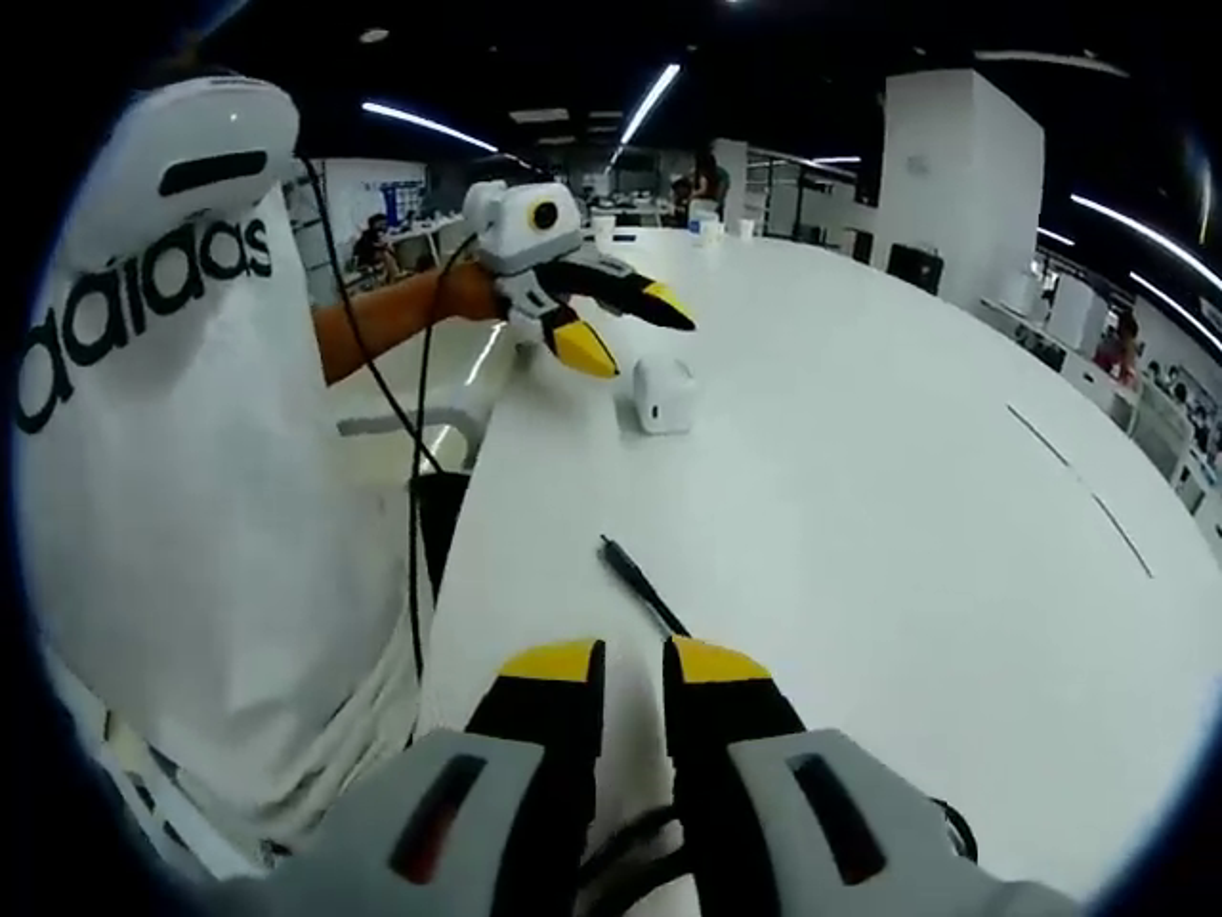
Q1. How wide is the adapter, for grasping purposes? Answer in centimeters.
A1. 4 cm

